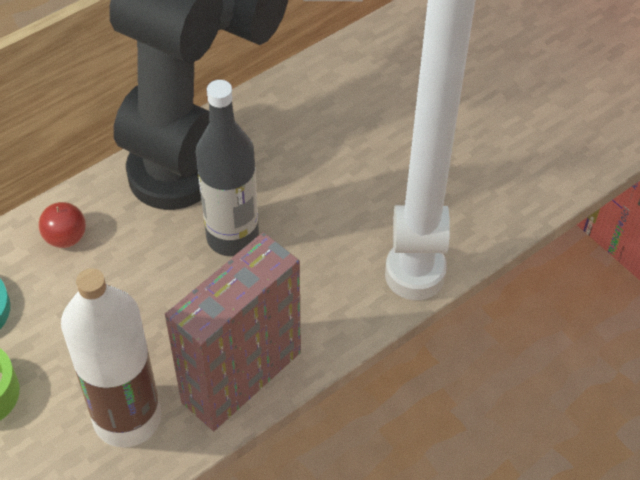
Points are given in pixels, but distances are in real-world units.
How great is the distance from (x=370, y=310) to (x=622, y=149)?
1.597 feet

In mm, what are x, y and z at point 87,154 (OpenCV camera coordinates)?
(-404, -149, 2026)

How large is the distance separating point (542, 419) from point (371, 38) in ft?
2.71

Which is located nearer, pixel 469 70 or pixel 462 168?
pixel 462 168

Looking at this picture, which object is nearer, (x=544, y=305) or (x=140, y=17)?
(x=140, y=17)

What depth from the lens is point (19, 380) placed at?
152.7 cm

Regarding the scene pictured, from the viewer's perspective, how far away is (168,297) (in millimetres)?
1605

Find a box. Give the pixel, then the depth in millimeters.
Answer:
[236,330], 1360 millimeters

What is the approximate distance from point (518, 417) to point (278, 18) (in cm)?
100.9

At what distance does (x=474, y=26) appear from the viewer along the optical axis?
1.92 meters

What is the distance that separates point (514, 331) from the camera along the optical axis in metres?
2.36

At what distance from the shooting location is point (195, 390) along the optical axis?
1.43 meters

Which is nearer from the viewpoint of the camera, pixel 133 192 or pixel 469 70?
pixel 133 192

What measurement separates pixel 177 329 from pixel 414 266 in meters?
0.38

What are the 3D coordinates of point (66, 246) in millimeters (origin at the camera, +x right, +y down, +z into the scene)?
(-355, 9, 1631)

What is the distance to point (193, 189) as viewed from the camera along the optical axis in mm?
1674

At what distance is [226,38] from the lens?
6.755 ft

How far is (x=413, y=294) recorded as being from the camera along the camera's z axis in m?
1.59
